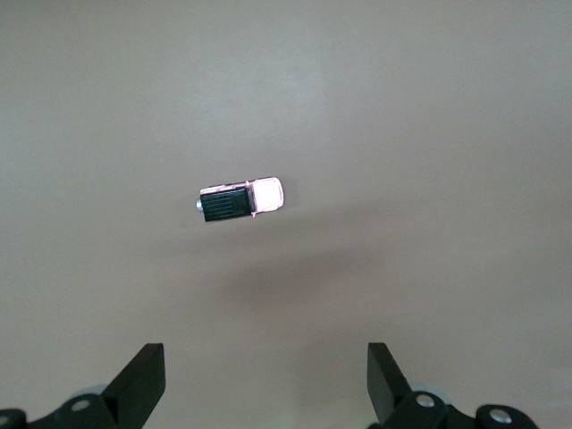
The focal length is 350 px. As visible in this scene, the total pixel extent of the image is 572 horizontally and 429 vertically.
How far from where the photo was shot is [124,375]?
0.392ft

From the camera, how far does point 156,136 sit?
53.8 centimetres

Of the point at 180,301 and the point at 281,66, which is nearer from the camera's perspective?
the point at 281,66

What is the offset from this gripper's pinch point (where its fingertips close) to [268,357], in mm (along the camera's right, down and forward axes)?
(-26, 186, 454)

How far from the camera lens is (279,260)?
584 millimetres

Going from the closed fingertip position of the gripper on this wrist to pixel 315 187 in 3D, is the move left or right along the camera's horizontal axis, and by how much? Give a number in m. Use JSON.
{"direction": "right", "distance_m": 0.053}

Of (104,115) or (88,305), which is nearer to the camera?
(104,115)

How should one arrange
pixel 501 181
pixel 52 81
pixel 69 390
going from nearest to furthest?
pixel 52 81 < pixel 501 181 < pixel 69 390

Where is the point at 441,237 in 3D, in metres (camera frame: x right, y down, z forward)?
(0.257, 0.032, 0.583)

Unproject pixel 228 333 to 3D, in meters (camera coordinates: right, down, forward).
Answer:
(-0.106, 0.203, 0.607)

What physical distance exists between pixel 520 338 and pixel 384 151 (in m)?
0.428

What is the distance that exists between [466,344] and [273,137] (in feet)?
1.657

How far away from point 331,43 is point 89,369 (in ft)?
2.245

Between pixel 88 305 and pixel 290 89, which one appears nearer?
pixel 290 89

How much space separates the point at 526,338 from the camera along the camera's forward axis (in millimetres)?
625

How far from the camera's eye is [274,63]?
52.1cm

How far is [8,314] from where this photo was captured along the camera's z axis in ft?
1.928

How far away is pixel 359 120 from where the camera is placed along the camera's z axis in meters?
0.542

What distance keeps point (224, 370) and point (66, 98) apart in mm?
517

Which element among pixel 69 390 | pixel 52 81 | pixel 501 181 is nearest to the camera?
pixel 52 81

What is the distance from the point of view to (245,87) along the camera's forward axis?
527 mm

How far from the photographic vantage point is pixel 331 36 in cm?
51.6

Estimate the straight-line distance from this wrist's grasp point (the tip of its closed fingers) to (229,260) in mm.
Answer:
427

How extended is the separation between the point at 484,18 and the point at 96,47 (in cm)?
58.2

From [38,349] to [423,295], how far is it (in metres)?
0.680

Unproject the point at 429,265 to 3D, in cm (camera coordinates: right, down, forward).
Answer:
(24.1, 8.2, 59.3)

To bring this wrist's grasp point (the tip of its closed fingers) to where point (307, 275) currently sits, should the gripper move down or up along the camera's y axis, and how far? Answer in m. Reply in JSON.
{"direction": "down", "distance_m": 0.035}
